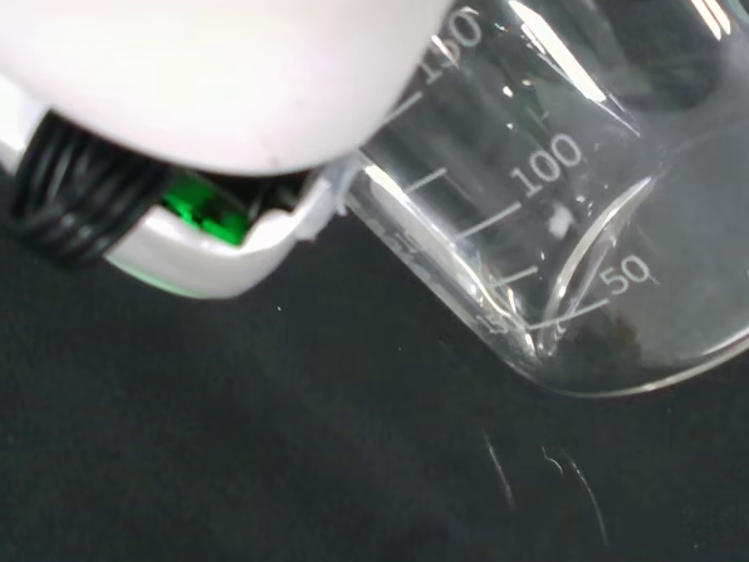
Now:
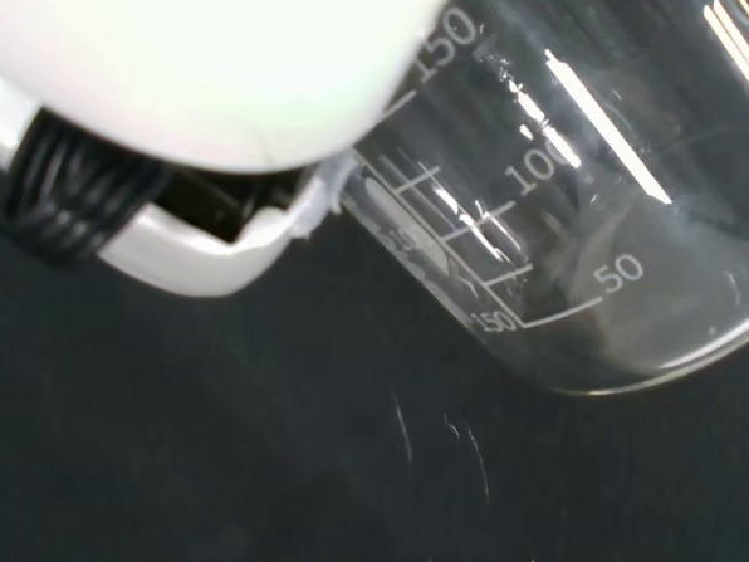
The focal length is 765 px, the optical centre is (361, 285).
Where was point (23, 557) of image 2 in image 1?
out of view
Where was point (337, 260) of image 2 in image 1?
[412, 284]
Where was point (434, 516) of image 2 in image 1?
[552, 546]
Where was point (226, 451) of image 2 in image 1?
[318, 488]
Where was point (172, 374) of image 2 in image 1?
[256, 411]
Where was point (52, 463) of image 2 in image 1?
[146, 508]
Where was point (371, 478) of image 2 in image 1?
[476, 508]
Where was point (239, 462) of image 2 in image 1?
[332, 497]
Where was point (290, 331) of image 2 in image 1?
[371, 359]
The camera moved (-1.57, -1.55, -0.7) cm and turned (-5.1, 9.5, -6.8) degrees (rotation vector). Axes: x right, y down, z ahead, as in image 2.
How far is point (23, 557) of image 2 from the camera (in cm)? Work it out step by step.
Same point in image 1: out of view, so can't triangulate
Estimated depth ≈ 21.2 cm
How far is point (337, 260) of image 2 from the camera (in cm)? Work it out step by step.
Same point in image 1: (412, 284)
Lens distortion: small
Without the rotation = (412, 284) rotated by (5.1, -9.5, 6.8) degrees = (289, 214)
Parallax in x = 289 − 337 = -48 px
Pixels from centre = 289 − 361 = -72 px
Depth = (focal length × move right − pixels from centre × move ahead) ÷ parallax = (765 × (-1.57) − (-72) × (-0.7)) ÷ (-48) = (-1201.05 − 50.4) ÷ (-48) = -1251.45 ÷ (-48) = 26.1 cm
